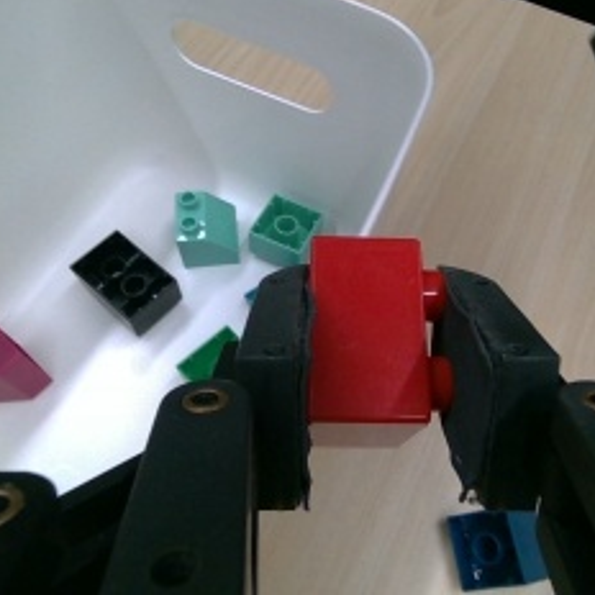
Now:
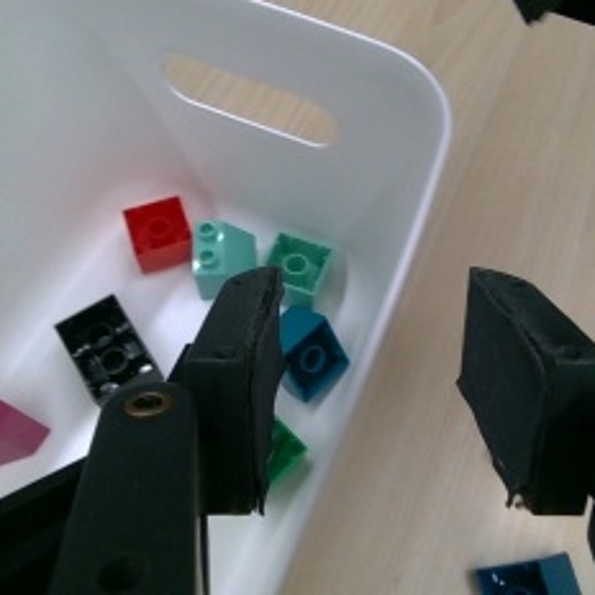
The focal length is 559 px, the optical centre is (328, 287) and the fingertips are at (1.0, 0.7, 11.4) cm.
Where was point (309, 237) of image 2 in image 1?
[301, 201]
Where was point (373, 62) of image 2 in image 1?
[366, 28]
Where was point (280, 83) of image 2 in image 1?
[281, 48]
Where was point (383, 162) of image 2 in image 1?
[370, 124]
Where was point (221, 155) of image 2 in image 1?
[224, 119]
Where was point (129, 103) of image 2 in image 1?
[138, 62]
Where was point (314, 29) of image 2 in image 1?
out of view
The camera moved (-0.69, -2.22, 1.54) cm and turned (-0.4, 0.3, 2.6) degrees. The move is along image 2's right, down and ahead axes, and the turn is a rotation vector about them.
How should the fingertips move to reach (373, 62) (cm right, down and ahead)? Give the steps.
Match in image 1: (366, 28)
Lens distortion: small
Corrected for the turn = (366, 28) rotated by (0.4, -0.3, -2.6) degrees = (351, 22)
Disparity in y = 22 - 62 = -40 px
Pixels from centre = 22 - 287 = -265 px
Depth = (focal length * move down - pixels from centre * move ahead) / disparity = (559 * (-2.22) - (-265) * 1.54) / (-40) = (-1240.98 - (-408.1)) / (-40) = -832.88 / (-40) = 20.8 cm
Right of the camera = (x - centre x) * depth / focal length = (373 - 328) * 20.8 / 559 = 1.7 cm
Down from the camera = (y - centre y) * depth / focal length = (62 - 287) * 20.8 / 559 = -8.4 cm
Offset = (right, down, depth) - fingertips = (1.7, -8.4, 20.8) - (1.0, 0.7, 11.4) = (0.7, -9.1, 9.4) cm
Between the fingers? no
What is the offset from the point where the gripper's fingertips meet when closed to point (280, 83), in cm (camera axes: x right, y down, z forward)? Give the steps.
Match in image 1: (281, 48)
Lens distortion: small
Corrected for the turn = (281, 48) rotated by (0.4, -0.3, -2.6) degrees = (267, 46)
Disparity in y = 46 - 83 = -37 px
Pixels from centre = 46 - 287 = -241 px
Depth = (focal length * move down - pixels from centre * move ahead) / disparity = (559 * (-2.22) - (-241) * 1.54) / (-37) = (-1240.98 - (-371.14)) / (-37) = -869.84 / (-37) = 23.5 cm
Right of the camera = (x - centre x) * depth / focal length = (280 - 328) * 23.5 / 559 = -2.0 cm
Down from the camera = (y - centre y) * depth / focal length = (83 - 287) * 23.5 / 559 = -8.6 cm
Offset = (right, down, depth) - fingertips = (-2.0, -8.6, 23.5) - (1.0, 0.7, 11.4) = (-3.0, -9.3, 12.1) cm
Between the fingers? no
